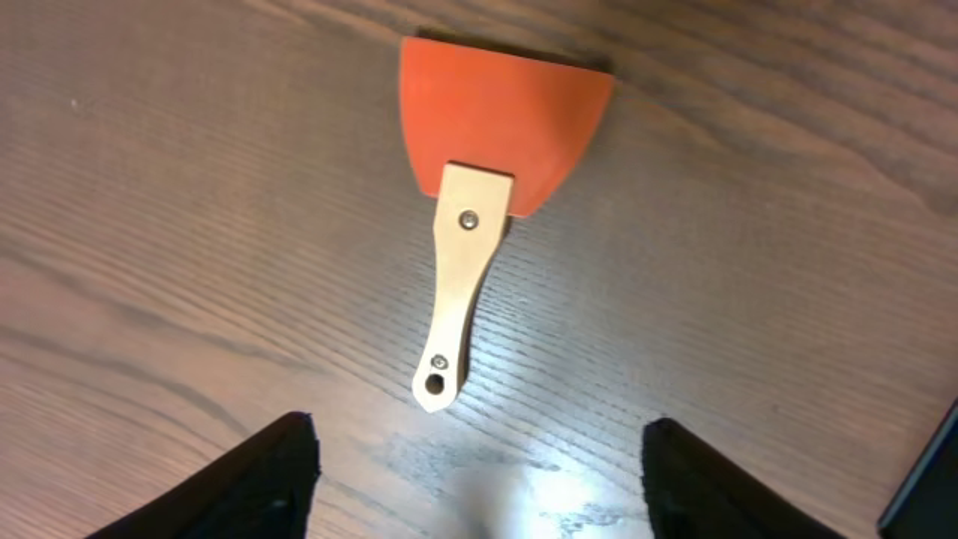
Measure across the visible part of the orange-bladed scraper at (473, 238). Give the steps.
Actual span ≈ 17.7 cm
Opposite edges: (442, 407), (509, 54)
Apparent span = √((509 - 442)² + (407 - 54)²) = 359 px
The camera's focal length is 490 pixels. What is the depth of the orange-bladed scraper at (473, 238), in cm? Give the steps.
Depth = focal length · actual span / apparent span = 490 · 17.7 / 359 = 24.2 cm
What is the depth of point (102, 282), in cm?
31.1
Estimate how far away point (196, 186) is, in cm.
28.3
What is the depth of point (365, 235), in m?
0.266
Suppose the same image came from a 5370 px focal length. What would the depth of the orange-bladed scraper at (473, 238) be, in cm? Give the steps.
Depth = focal length · actual span / apparent span = 5370 · 17.7 / 359 = 264.8 cm
